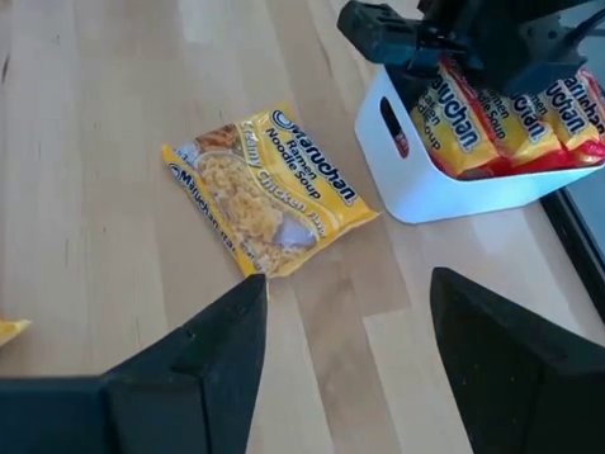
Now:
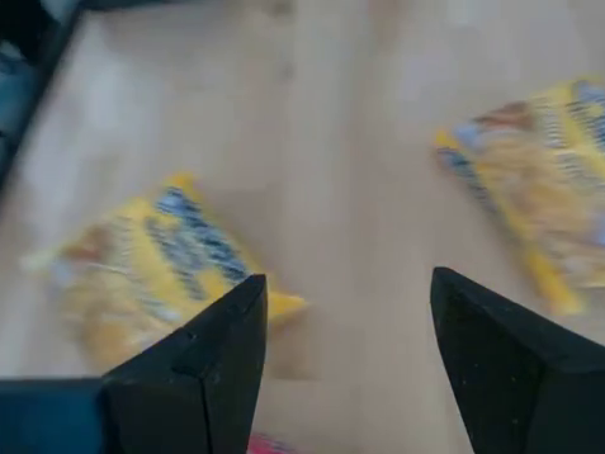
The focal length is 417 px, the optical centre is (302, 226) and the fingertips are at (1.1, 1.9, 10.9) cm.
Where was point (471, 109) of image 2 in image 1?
[197, 125]
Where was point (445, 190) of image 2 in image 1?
[176, 201]
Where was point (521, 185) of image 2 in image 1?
[229, 199]
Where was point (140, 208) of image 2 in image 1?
out of view
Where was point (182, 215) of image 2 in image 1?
out of view
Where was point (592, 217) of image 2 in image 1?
[278, 223]
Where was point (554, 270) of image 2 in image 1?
[253, 267]
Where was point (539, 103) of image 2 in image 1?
[245, 128]
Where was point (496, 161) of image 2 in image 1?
[211, 178]
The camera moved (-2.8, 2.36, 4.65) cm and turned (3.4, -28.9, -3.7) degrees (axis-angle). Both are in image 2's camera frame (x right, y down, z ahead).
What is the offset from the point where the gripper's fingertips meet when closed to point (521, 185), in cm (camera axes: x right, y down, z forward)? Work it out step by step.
Match in image 1: (229, 199)
Lens distortion: small
With the camera's turn undone = (229, 199) rotated by (-3.4, 28.9, 3.7) degrees = (446, 226)
Parallax in x = 446 - 521 = -75 px
Pixels from centre = 446 - 302 = 144 px
Depth = (focal length * move right - pixels from centre * move ahead) / parallax = (417 * (-2.8) - 144 * 4.65) / (-75) = (-1167.6 - 669.6) / (-75) = -1837.2 / (-75) = 24.5 cm
Right of the camera = (x - centre x) * depth / focal length = (521 - 302) * 24.5 / 417 = 12.9 cm
Down from the camera = (y - centre y) * depth / focal length = (185 - 226) * 24.5 / 417 = -2.4 cm
From the fingertips = (right, down, depth) - fingertips = (12.9, -2.4, 24.5) - (1.1, 1.9, 10.9) = (11.8, -4.3, 13.6) cm
Between the fingers? no
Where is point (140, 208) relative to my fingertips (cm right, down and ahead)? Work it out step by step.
Match in image 1: out of view, so can't triangulate
Depth by eye: about 25.9 cm
Right of the camera = (x - centre x) * depth / focal length = (140 - 302) * 25.9 / 417 = -10.1 cm
Down from the camera = (y - centre y) * depth / focal length = (208 - 226) * 25.9 / 417 = -1.1 cm
From the fingertips = (right, down, depth) - fingertips = (-10.1, -1.1, 25.9) - (1.1, 1.9, 10.9) = (-11.2, -3.0, 15.0) cm
Between the fingers? no
